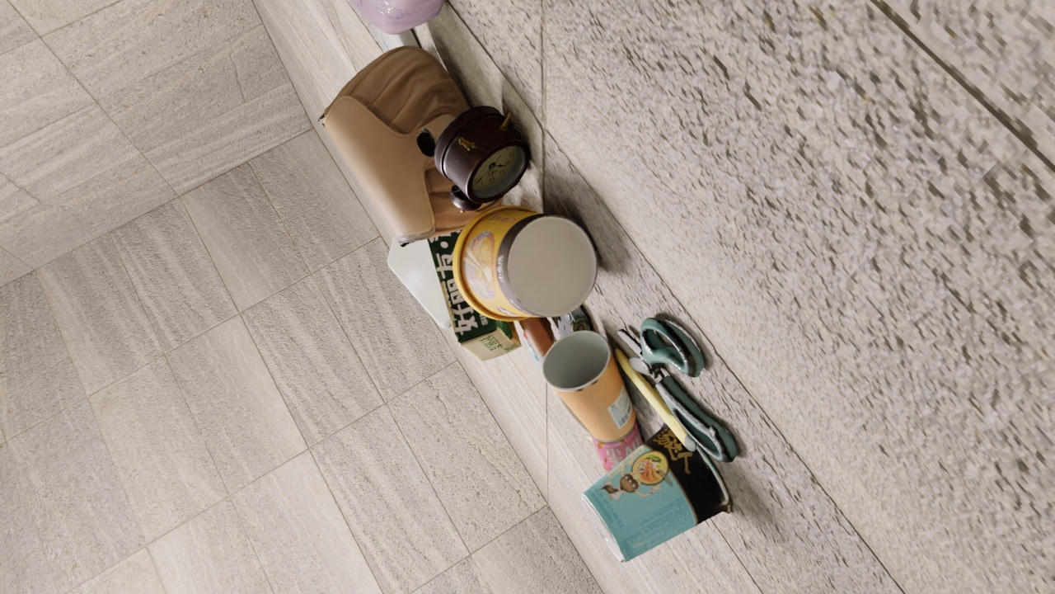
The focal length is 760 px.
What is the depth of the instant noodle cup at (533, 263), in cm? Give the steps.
Edges: (453, 263), (597, 263)
Physical size ~ 13.9 cm
Size in the image = 597 - 453 = 144 px
Depth = focal length * physical size / size in the image = 760 * 13.9 / 144 = 73.4 cm
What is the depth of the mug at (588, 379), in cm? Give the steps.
Edges: (565, 336), (617, 440)
Physical size ~ 13.0 cm
Size in the image = sqrt((617 - 565)**2 + (440 - 336)**2) = 116 px
Depth = focal length * physical size / size in the image = 760 * 13.0 / 116 = 85.2 cm
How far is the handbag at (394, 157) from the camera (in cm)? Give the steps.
Edges: (361, 69), (463, 226)
Physical size ~ 20.3 cm
Size in the image = sqrt((463 - 361)**2 + (226 - 69)**2) = 187 px
Depth = focal length * physical size / size in the image = 760 * 20.3 / 187 = 82.5 cm
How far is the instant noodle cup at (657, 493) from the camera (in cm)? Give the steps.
Edges: (595, 522), (713, 460)
Physical size ~ 13.4 cm
Size in the image = sqrt((713 - 595)**2 + (522 - 460)**2) = 133 px
Depth = focal length * physical size / size in the image = 760 * 13.4 / 133 = 76.6 cm
